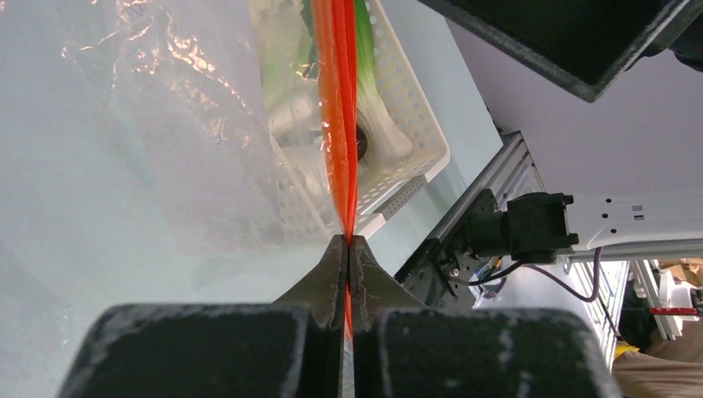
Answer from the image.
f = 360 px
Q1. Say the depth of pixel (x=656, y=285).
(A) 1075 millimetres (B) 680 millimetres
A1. A

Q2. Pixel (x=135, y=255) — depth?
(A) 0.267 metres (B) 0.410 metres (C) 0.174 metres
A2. A

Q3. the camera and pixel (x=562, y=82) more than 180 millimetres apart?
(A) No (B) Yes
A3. A

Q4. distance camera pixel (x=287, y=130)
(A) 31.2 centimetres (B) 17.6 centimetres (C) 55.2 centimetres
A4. A

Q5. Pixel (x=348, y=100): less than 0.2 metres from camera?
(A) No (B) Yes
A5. B

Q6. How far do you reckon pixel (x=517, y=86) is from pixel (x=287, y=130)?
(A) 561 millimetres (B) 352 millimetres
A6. A

